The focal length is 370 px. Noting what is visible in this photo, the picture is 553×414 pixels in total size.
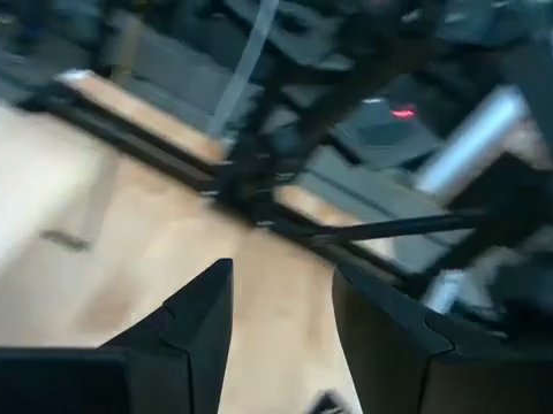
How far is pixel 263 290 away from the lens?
60.7 cm

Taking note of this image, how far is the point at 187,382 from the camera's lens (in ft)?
0.19

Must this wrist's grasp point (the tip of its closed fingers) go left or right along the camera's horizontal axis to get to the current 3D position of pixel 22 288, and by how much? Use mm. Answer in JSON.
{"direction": "left", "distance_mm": 293}

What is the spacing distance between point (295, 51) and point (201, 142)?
39.8 cm

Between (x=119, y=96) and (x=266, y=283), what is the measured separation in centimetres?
52.3

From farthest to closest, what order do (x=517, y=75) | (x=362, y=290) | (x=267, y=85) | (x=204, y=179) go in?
(x=204, y=179) > (x=267, y=85) > (x=517, y=75) > (x=362, y=290)

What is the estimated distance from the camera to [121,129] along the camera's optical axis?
683 mm

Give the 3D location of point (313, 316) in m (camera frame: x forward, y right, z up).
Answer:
(0.624, 0.061, -0.183)

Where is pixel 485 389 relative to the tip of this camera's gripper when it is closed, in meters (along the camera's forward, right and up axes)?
(-0.060, 0.026, -0.003)

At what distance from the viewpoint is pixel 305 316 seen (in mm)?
614

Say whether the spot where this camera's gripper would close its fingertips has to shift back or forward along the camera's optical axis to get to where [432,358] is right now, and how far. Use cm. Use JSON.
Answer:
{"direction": "back", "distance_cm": 5.0}

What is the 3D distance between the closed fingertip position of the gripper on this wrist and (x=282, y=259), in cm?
58.7

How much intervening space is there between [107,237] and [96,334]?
153 mm

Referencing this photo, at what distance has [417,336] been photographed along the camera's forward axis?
6.7cm

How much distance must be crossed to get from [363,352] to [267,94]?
0.49 meters

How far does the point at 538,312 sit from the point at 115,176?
1.937 feet

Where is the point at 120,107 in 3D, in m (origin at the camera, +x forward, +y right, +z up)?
(0.762, -0.329, 0.210)

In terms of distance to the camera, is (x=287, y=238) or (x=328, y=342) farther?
(x=287, y=238)

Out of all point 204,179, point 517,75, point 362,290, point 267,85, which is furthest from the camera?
point 204,179

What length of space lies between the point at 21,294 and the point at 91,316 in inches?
3.18

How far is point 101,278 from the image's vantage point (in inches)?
18.31

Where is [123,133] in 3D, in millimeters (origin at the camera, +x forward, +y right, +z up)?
(678, -286, 137)

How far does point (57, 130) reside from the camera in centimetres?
61.5

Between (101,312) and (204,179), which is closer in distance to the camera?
(101,312)

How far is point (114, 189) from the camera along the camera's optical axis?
0.59m

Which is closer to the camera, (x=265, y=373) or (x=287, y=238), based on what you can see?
(x=265, y=373)

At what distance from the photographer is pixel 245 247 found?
2.161 ft
